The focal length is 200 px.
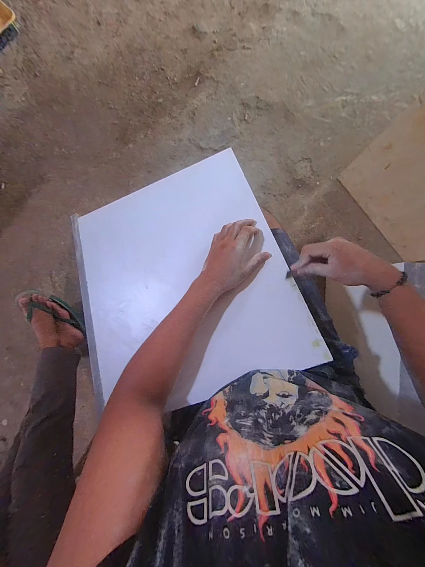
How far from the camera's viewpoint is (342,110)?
40.94 inches

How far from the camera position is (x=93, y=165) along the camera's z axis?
1175 millimetres

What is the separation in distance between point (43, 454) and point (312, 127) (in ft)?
5.976

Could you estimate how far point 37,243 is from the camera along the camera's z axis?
3.767ft

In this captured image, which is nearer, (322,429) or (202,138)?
(322,429)

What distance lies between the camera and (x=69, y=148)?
3.952 ft

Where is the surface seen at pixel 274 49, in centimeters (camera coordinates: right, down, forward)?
(32.9, -124.3, 108.9)

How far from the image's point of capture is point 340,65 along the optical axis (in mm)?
1040

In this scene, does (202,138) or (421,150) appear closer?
(421,150)

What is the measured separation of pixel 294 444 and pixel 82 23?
2.238 m

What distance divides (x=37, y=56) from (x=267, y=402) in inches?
85.76

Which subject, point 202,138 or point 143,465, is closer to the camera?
point 143,465

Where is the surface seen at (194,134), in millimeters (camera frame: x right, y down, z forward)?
(-99, -796, 1096)

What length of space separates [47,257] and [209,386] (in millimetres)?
1235

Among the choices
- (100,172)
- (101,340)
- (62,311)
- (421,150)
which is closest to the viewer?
(101,340)

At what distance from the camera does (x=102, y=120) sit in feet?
3.889

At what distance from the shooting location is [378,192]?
2.867ft

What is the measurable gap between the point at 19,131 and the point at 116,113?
61.6cm

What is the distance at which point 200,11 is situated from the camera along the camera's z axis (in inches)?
46.12

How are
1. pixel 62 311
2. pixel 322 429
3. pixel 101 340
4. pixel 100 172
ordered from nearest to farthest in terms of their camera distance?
pixel 322 429 < pixel 101 340 < pixel 62 311 < pixel 100 172

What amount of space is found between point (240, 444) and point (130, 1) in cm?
219.6

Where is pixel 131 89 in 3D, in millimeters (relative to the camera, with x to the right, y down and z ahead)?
(-471, -1130, 1193)

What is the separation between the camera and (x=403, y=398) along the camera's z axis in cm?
53.5
